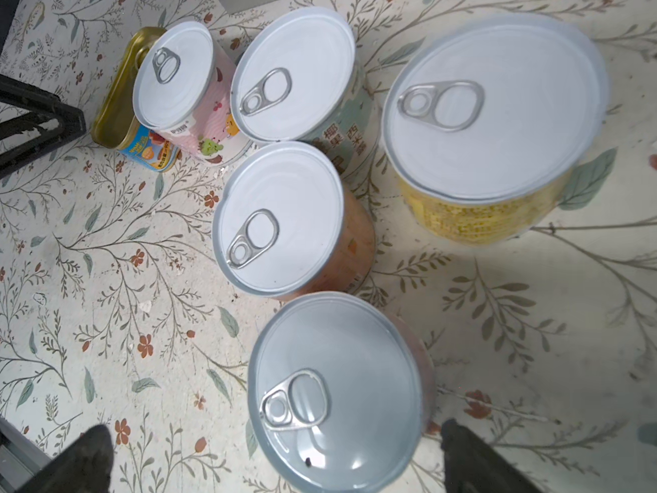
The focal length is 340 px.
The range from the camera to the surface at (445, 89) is 0.151 meters.
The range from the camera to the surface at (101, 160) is 0.331 meters.
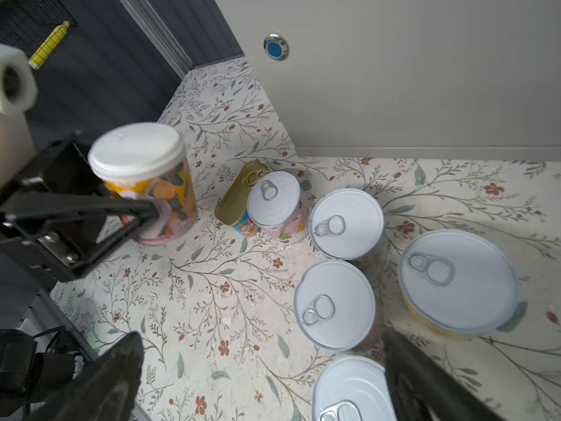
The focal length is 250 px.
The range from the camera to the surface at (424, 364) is 0.076 meters.
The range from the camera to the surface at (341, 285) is 0.233 meters.
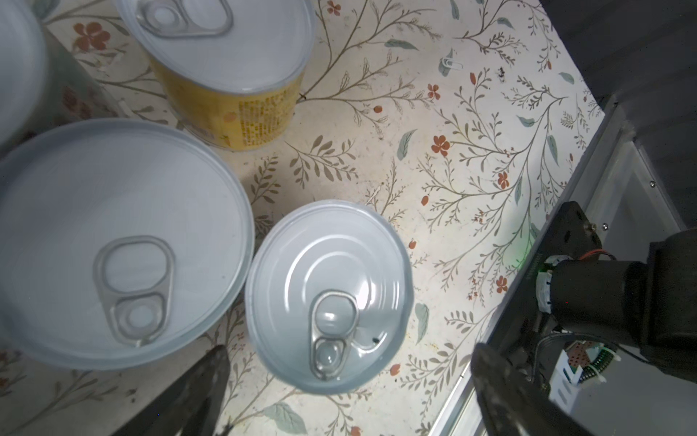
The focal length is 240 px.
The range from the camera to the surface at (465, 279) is 0.208 meters.
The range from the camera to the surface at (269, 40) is 0.107 meters.
